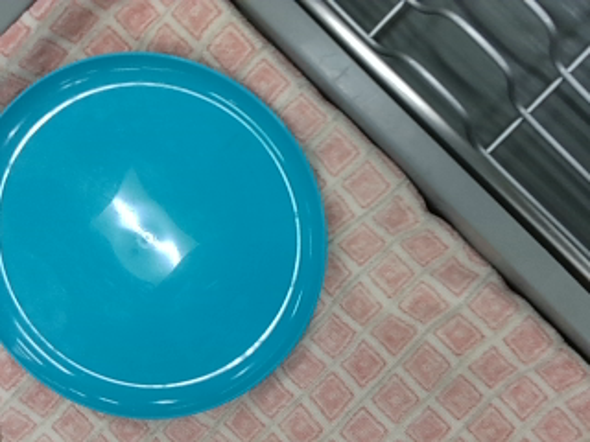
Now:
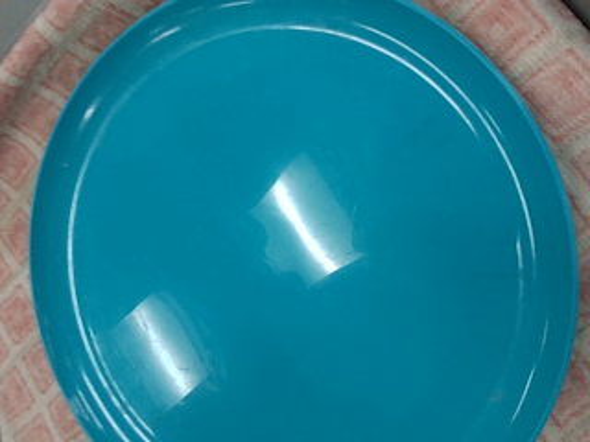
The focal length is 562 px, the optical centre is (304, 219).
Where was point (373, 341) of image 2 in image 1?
[219, 269]
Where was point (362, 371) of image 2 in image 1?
[215, 288]
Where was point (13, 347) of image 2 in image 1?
out of view
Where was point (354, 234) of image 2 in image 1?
[200, 207]
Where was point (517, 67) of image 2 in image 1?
[276, 104]
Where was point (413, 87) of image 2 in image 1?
[223, 117]
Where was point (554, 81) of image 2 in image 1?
[295, 111]
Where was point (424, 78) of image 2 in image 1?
[229, 111]
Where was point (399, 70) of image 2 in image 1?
[213, 108]
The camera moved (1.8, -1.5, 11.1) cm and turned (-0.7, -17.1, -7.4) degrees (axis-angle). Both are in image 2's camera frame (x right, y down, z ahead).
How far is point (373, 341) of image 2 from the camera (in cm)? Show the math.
Match in image 1: (219, 269)
Lens distortion: small
Corrected for the turn = (219, 269) rotated by (0.7, 17.1, 7.4) degrees = (382, 262)
Disparity in y = 262 - 341 = -79 px
Pixels from centre = 262 - 219 = 43 px
Depth = (focal length * move down - pixels from centre * move ahead) / disparity = (562 * (-1.5) - 43 * 11.1) / (-79) = (-843 - 477.3) / (-79) = -1320.3 / (-79) = 16.7 cm
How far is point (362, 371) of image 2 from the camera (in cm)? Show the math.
Match in image 1: (215, 288)
Lens distortion: small
Corrected for the turn = (215, 288) rotated by (0.7, 17.1, 7.4) degrees = (376, 280)
Disparity in y = 280 - 371 = -91 px
Pixels from centre = 280 - 219 = 61 px
Depth = (focal length * move down - pixels from centre * move ahead) / disparity = (562 * (-1.5) - 61 * 11.1) / (-91) = (-843 - 677.1) / (-91) = -1520.1 / (-91) = 16.7 cm
